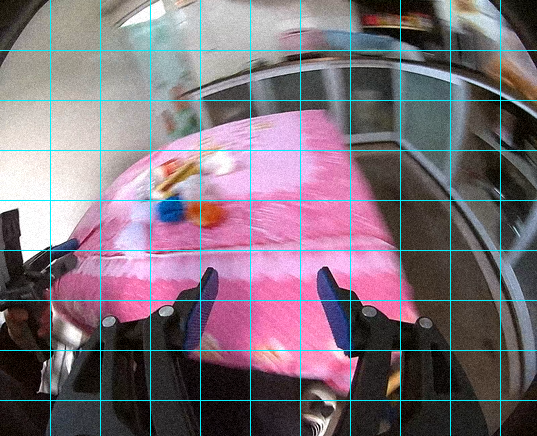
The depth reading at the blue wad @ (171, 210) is thirteen inches.
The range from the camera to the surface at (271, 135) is twenty-two inches.
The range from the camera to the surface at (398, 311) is seven inches.
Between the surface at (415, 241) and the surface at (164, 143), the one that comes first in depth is the surface at (415, 241).
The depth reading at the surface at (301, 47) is forty-two inches.
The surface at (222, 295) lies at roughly nine inches from the camera.
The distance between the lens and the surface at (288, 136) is twenty-one inches.
